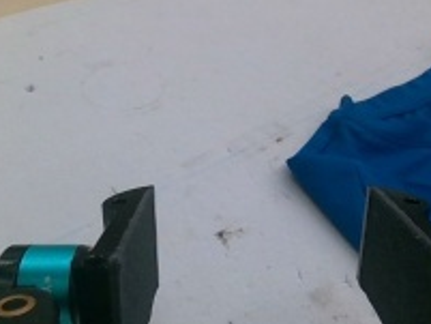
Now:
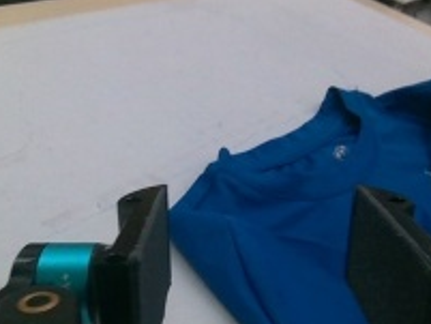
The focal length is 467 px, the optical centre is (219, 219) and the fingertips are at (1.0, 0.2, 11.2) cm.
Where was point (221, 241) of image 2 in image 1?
[348, 183]
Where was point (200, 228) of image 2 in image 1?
[327, 171]
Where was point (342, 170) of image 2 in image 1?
out of view
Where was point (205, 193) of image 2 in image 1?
[329, 139]
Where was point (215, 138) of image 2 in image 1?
[336, 86]
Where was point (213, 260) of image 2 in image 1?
[340, 201]
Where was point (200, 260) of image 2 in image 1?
[328, 201]
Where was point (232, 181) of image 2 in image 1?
[355, 127]
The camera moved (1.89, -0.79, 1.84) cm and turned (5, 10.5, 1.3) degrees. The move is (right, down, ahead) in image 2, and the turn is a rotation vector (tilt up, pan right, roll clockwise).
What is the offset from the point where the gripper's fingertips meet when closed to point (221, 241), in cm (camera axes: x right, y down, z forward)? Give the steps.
Same point in image 1: (348, 183)
Lens distortion: small
Corrected for the turn = (348, 183) rotated by (-5, -10.5, -1.3) degrees = (259, 223)
Shift in x = 259 - 221 = 38 px
Pixels from centre = 259 - 219 = 40 px
Depth = (focal length * move right - pixels from centre * move ahead) / shift = (467 * 1.89 - 40 * 1.84) / 38 = (882.63 - 73.6) / 38 = 809.03 / 38 = 21.3 cm
Right of the camera = (x - centre x) * depth / focal length = (221 - 219) * 21.3 / 467 = 0.1 cm
Down from the camera = (y - centre y) * depth / focal length = (241 - 219) * 21.3 / 467 = 1.0 cm
From the fingertips = (right, down, depth) - fingertips = (0.1, 1.0, 21.3) - (1.0, 0.2, 11.2) = (-0.9, 0.8, 10.1) cm
Between the fingers? no
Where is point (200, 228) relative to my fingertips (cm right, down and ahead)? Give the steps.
Same point in image 1: (327, 171)
Lens distortion: small
Corrected for the turn = (327, 171) rotated by (-5, -10.5, -1.3) degrees = (239, 211)
Shift in x = 239 - 200 = 39 px
Pixels from centre = 239 - 219 = 20 px
Depth = (focal length * move right - pixels from centre * move ahead) / shift = (467 * 1.89 - 20 * 1.84) / 39 = (882.63 - 36.8) / 39 = 845.83 / 39 = 21.7 cm
Right of the camera = (x - centre x) * depth / focal length = (200 - 219) * 21.7 / 467 = -0.9 cm
Down from the camera = (y - centre y) * depth / focal length = (228 - 219) * 21.7 / 467 = 0.4 cm
From the fingertips = (right, down, depth) - fingertips = (-0.9, 0.4, 21.7) - (1.0, 0.2, 11.2) = (-1.9, 0.2, 10.5) cm
Between the fingers? no
